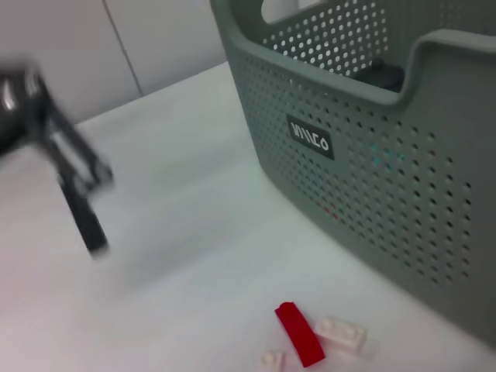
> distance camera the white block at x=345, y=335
about 30.8 cm
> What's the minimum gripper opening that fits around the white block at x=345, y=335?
about 1.8 cm
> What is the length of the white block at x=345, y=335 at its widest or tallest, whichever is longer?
about 3.2 cm
